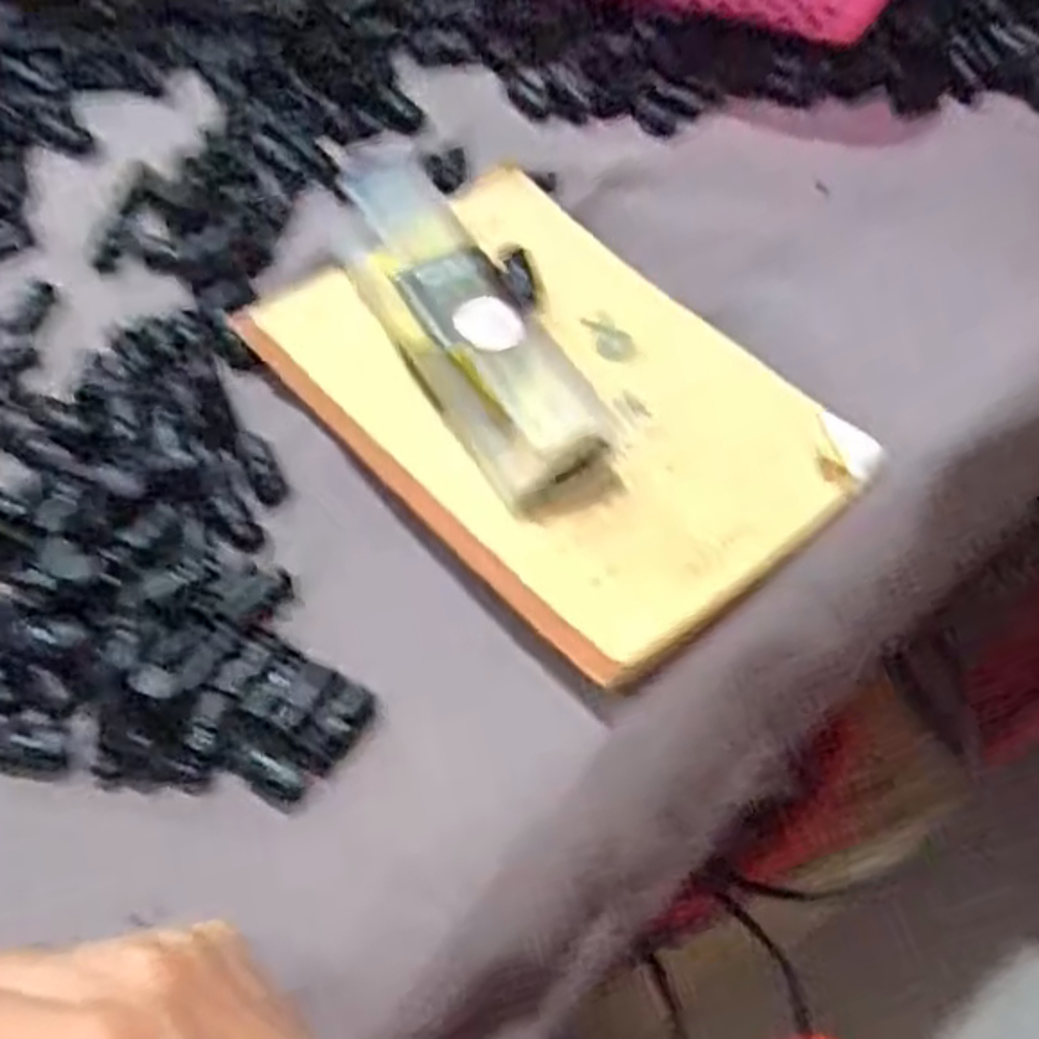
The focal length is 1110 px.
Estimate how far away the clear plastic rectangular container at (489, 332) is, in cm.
42.1
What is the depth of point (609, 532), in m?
0.41
